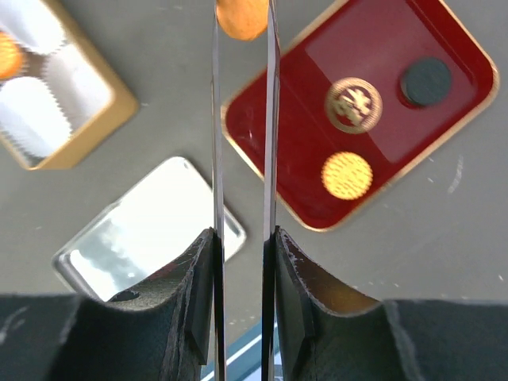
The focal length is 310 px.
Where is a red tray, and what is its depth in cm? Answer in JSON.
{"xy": [367, 40], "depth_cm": 31.4}
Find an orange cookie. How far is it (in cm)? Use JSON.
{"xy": [346, 174], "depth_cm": 31.4}
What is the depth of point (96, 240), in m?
0.346
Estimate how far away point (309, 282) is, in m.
0.086
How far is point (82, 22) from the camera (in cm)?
32.9
